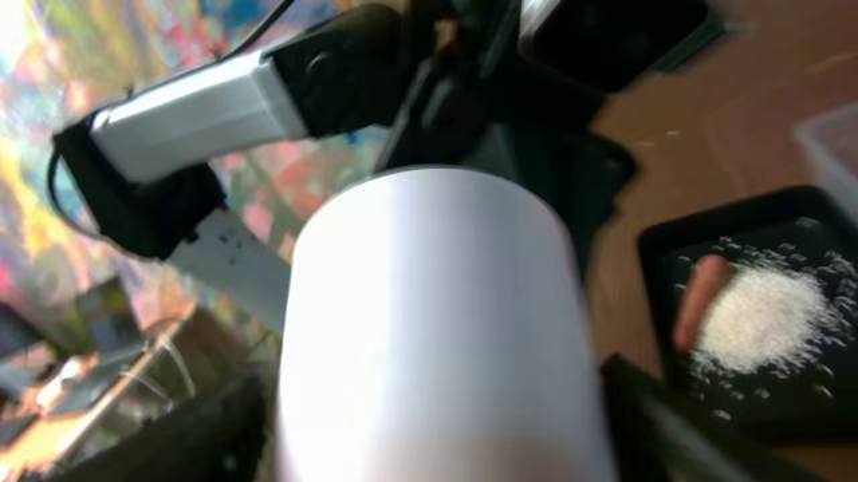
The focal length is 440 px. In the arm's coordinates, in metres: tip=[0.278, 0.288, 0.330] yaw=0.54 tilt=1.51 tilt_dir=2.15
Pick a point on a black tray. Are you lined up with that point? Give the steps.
Black tray: at (806, 414)
Spot straight below the gripper: (424, 398)
Error right in the picture ≈ 0.144 m
Error up in the picture ≈ 0.168 m (measured parallel to the ground, though from here the point appears below the landing spot)
Picture right, in the arm's axes = (cos(yaw), sin(yaw)) = (cos(0.54), sin(0.54)) = (0.858, 0.514)
Picture up, in the arm's axes = (-sin(yaw), cos(yaw)) = (-0.514, 0.858)
Move = error right * picture right + error up * picture up = 0.144 * (0.858, 0.514) + 0.168 * (-0.514, 0.858) = (0.037, 0.218) m
New position = tip + move = (0.278, 0.288) + (0.037, 0.218) = (0.315, 0.506) m
Length of the move = sqrt(0.037^2 + 0.218^2) = 0.221 m
Lined up (within 0.02 m)? 0.221 >= 0.02, so no
